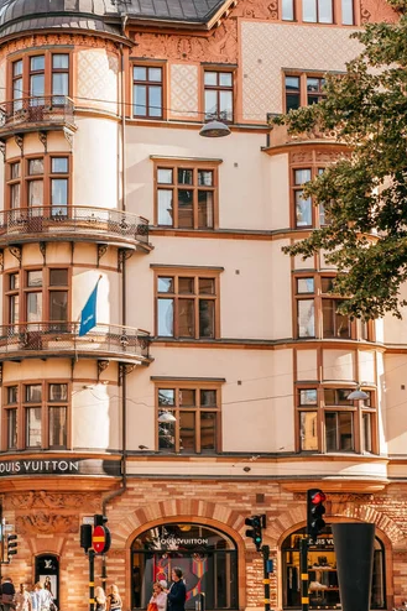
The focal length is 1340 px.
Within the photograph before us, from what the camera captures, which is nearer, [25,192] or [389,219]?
[389,219]

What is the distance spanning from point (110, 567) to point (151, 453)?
4002 millimetres

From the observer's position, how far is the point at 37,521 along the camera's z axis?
43.9 meters

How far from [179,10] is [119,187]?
296 inches

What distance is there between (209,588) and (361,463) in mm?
6670

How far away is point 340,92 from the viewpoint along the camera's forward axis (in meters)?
31.1

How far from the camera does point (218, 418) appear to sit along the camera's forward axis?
46179 mm

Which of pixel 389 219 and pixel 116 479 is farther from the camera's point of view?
pixel 116 479

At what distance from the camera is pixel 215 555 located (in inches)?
1788

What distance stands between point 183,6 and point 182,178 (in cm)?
685

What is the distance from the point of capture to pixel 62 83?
4642 centimetres

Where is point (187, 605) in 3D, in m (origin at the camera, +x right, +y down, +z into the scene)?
(-0.53, 9.83, 43.95)

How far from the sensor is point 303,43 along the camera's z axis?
4896cm

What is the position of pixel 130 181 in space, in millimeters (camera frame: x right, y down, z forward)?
(-2550, -4344, 46901)

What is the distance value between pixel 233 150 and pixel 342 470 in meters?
12.0

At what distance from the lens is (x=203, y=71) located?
48105mm

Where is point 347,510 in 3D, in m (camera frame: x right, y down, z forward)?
(4.92, 7.02, 46.03)

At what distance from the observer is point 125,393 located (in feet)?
148

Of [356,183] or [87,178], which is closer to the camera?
[356,183]

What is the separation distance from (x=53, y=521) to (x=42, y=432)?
294 cm

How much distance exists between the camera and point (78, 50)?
46.4 meters
